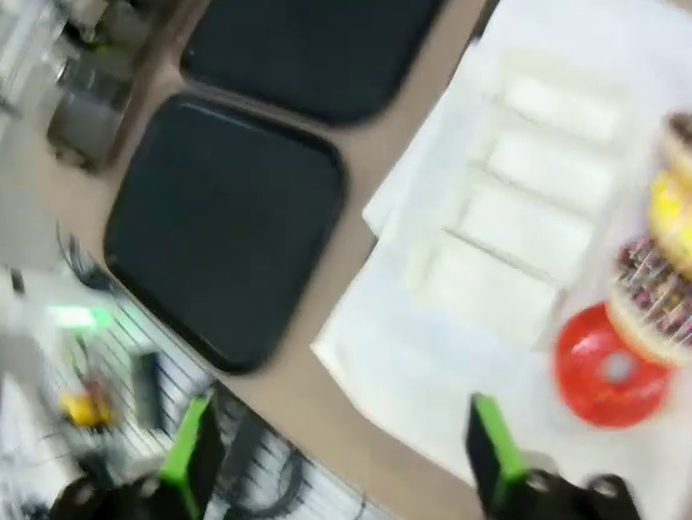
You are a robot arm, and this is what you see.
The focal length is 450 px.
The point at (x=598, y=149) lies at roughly 30.4 cm from the camera.
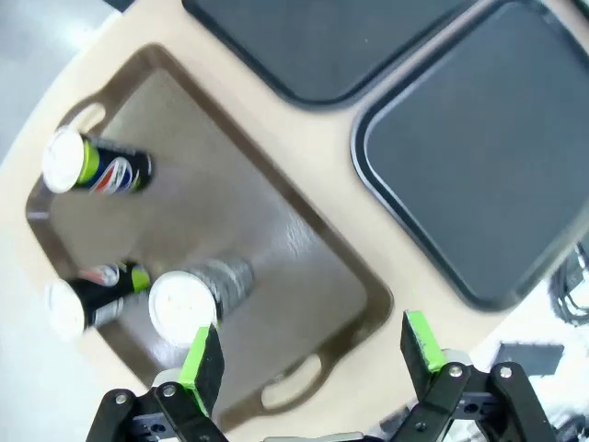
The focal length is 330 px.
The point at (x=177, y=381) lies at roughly 9.4 cm from the camera.
